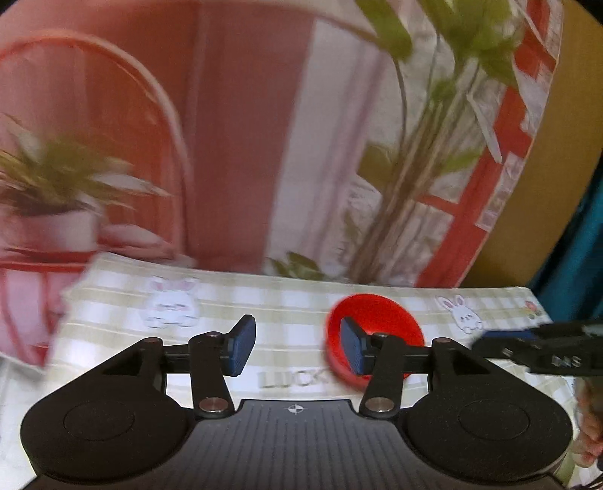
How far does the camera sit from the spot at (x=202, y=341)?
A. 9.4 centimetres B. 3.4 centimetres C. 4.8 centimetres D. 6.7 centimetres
A

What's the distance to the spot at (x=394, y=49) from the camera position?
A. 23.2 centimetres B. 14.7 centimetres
A

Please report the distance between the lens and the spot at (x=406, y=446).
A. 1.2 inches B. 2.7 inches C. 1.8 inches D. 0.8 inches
C

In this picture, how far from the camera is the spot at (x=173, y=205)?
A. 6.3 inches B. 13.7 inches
B

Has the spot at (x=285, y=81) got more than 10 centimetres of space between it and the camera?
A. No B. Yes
B

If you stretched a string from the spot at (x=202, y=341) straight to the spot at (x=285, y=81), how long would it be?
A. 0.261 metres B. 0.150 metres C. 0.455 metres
A

